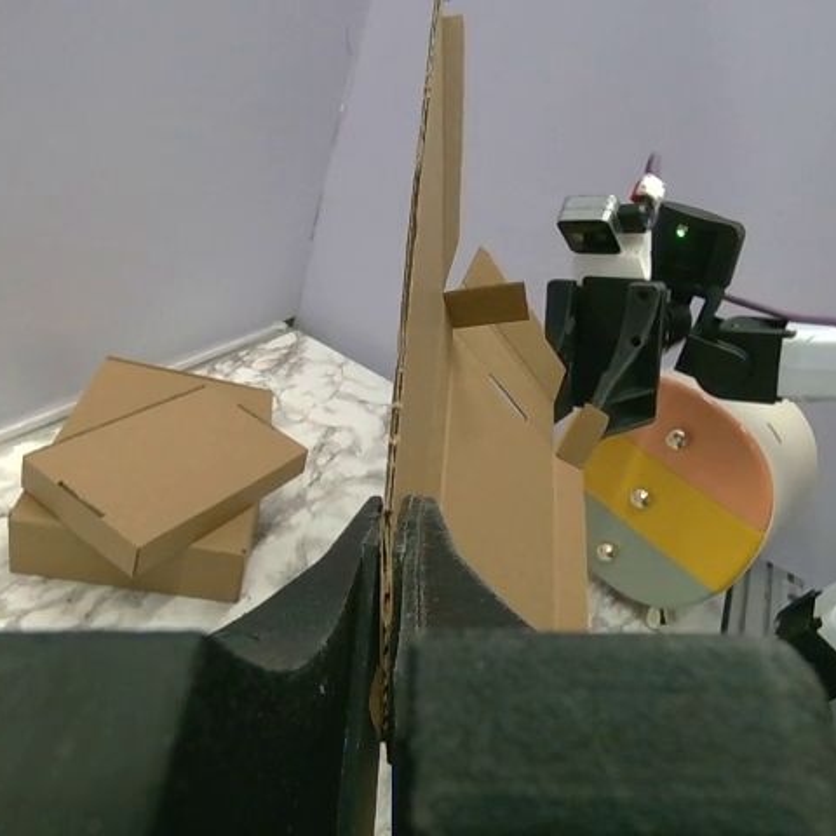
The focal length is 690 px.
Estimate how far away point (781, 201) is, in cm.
73.7
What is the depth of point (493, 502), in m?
0.340
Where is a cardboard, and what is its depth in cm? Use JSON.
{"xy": [155, 478], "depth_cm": 55.8}
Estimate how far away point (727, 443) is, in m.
0.631
